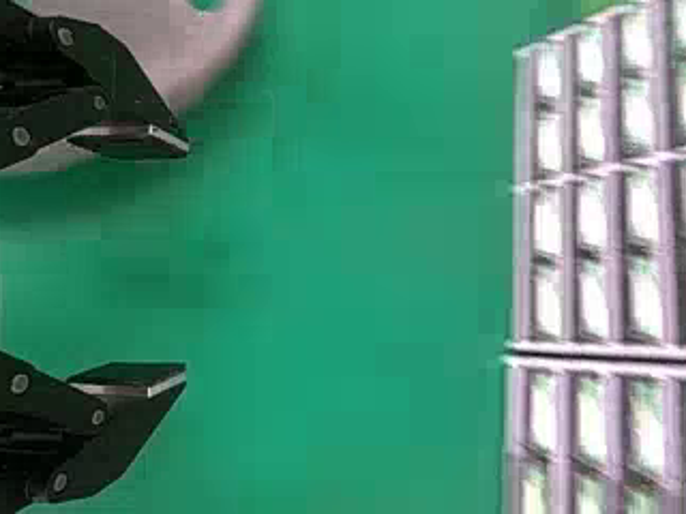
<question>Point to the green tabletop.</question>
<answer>(356, 236)</answer>
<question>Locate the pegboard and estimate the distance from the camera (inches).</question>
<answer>I can't tell, because I don't see any pegboard.</answer>
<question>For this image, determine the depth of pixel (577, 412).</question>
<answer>14.4 inches.</answer>
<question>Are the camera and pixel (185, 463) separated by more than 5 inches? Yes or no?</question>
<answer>Yes.</answer>
